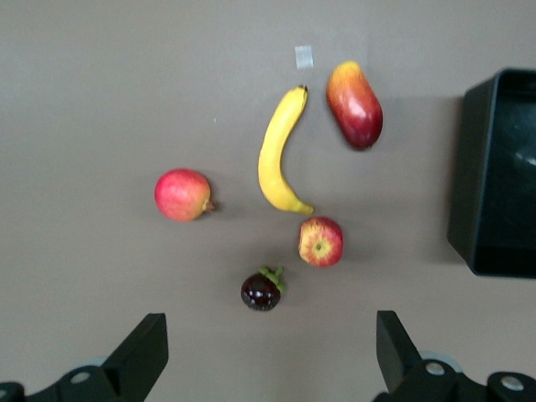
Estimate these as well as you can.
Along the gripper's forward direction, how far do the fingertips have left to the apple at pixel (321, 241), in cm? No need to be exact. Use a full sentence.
The approach depth from the fingertips to the apple at pixel (321, 241) is about 34 centimeters.

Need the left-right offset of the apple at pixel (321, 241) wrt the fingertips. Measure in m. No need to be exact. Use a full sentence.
Lining my fingers up with the apple at pixel (321, 241) takes a sideways move of 0.05 meters right.

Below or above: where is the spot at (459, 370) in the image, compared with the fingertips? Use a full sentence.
The spot at (459, 370) appears below the fingertips in the image.

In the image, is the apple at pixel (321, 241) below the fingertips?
No.

